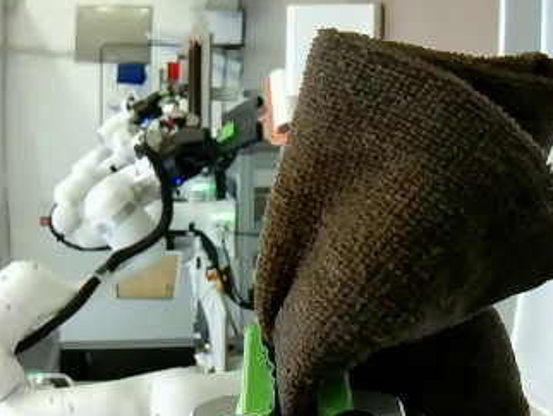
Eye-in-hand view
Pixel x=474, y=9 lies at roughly 47.9 centimeters from the camera.
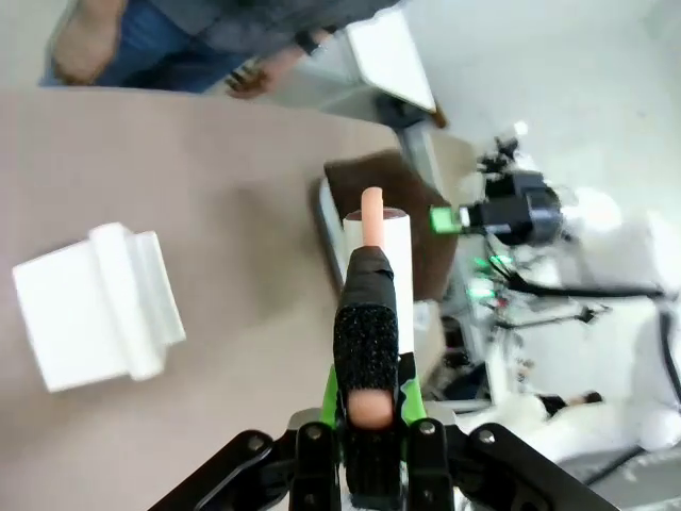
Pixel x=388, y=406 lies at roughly 10.5 centimeters from the camera.
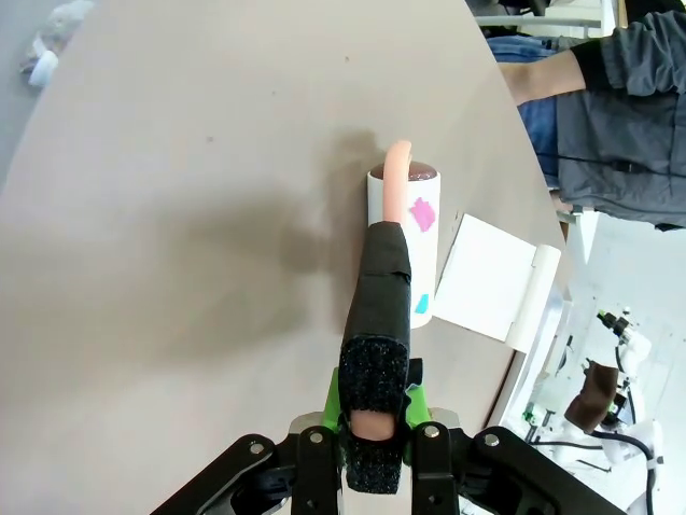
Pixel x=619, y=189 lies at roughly 53.0 centimeters from the camera.
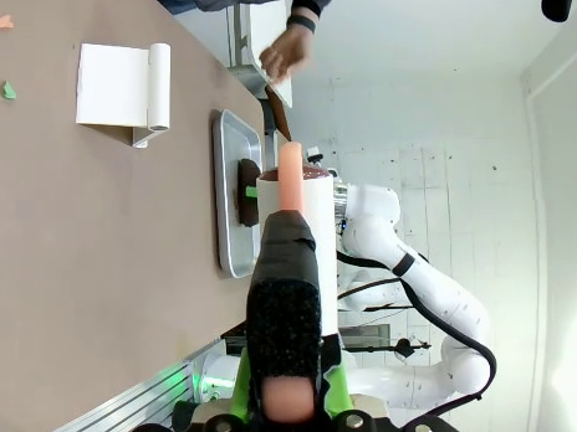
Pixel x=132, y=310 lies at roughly 57.1 centimeters from the camera.
